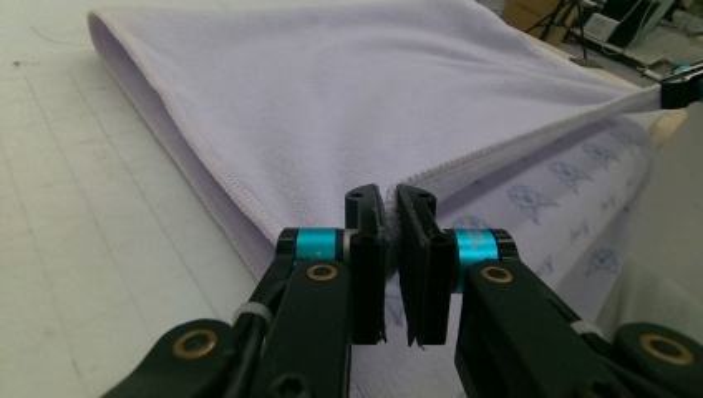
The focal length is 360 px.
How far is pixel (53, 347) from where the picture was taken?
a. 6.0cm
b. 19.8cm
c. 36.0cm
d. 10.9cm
d. 10.9cm

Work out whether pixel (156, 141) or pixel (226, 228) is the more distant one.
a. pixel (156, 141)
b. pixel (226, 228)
a. pixel (156, 141)

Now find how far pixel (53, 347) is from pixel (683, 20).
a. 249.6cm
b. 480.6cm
b. 480.6cm

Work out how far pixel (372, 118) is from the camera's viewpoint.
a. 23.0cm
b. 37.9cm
a. 23.0cm

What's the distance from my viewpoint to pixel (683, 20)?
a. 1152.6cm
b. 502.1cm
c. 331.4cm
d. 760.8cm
c. 331.4cm

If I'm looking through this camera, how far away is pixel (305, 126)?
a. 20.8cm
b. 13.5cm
a. 20.8cm

